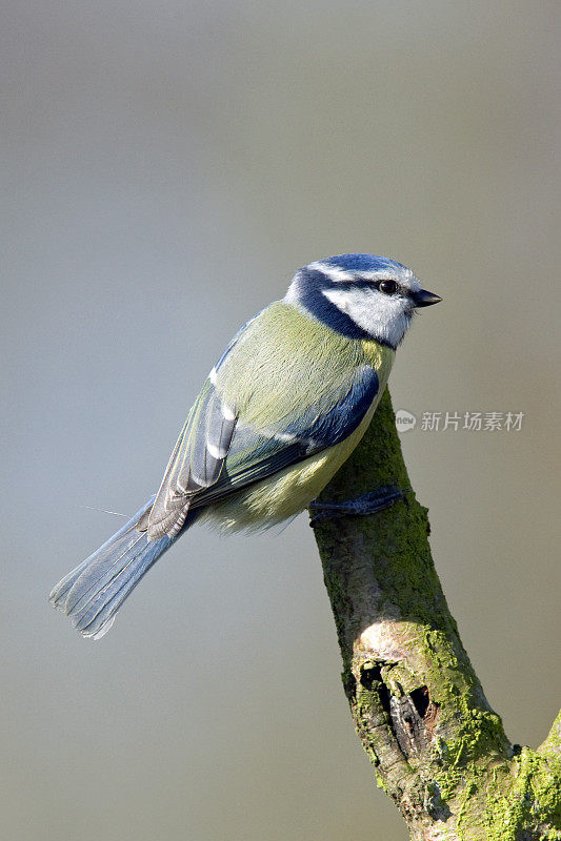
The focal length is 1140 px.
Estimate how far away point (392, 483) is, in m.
0.242
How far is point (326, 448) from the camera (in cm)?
24.7
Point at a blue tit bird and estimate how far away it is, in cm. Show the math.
Pixel: (265, 422)
Edge pixels: (76, 627), (404, 267)
Size in pixels = √((404 - 76)² + (627 - 267)²) = 487 px
Actual size ≈ 10.8 cm
Depth = focal length · actual size / size in pixels = 1140 · 10.8 / 487 = 25.3 cm
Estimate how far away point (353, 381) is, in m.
0.251
